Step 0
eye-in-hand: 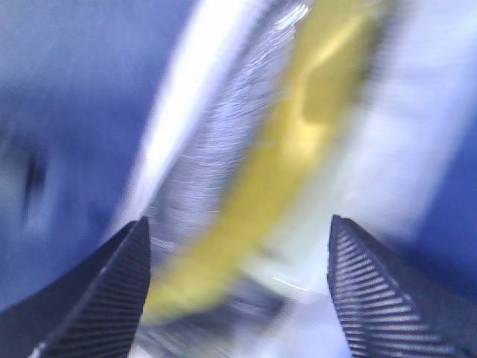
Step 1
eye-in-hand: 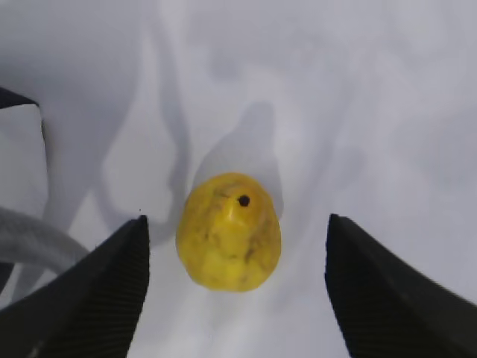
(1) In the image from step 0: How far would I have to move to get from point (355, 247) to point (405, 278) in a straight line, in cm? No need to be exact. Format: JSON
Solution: {"value_cm": 2}
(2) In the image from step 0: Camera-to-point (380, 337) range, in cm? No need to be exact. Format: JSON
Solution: {"value_cm": 9}
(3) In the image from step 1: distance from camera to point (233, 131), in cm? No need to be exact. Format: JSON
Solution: {"value_cm": 29}
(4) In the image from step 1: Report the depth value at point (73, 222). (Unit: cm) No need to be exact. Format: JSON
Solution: {"value_cm": 28}
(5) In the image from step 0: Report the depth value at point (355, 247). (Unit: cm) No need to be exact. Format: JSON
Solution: {"value_cm": 10}
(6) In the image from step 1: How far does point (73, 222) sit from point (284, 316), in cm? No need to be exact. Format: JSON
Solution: {"value_cm": 18}
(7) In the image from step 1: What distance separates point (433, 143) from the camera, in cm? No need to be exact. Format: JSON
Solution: {"value_cm": 30}
